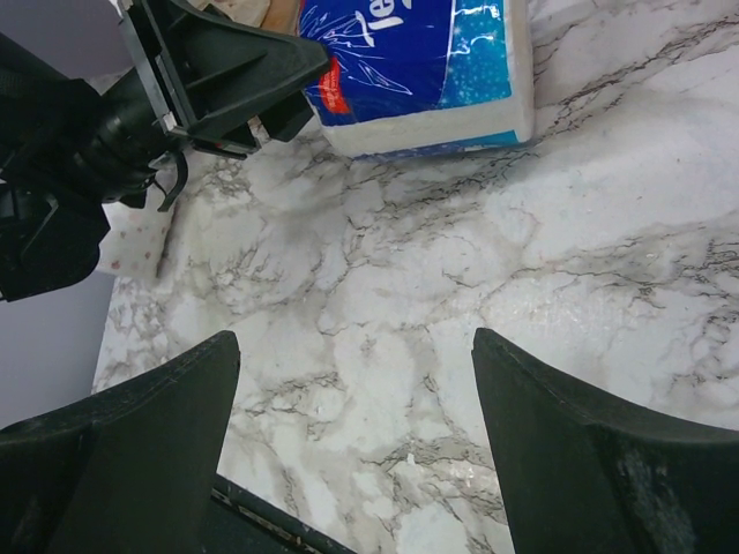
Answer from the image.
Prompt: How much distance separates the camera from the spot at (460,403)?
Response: approximately 28.1 cm

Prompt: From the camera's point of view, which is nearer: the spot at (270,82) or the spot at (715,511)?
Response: the spot at (715,511)

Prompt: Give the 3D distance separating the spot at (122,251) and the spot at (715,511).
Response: approximately 60.9 cm

